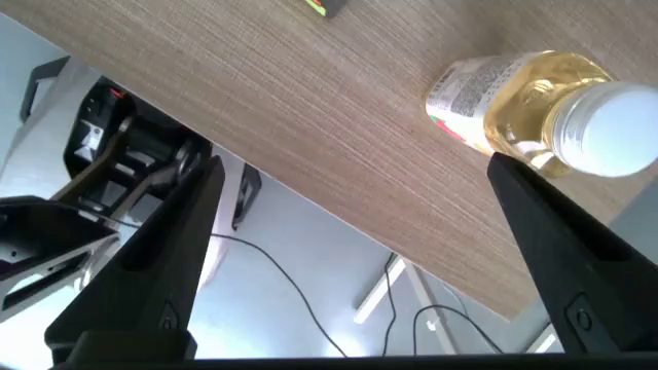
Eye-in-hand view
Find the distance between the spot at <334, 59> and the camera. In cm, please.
29 cm
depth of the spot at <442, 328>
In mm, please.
816 mm
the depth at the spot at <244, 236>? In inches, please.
44 in
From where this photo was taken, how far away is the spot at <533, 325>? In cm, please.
133 cm
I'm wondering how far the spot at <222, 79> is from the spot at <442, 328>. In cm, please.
78 cm
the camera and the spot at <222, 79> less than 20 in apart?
yes
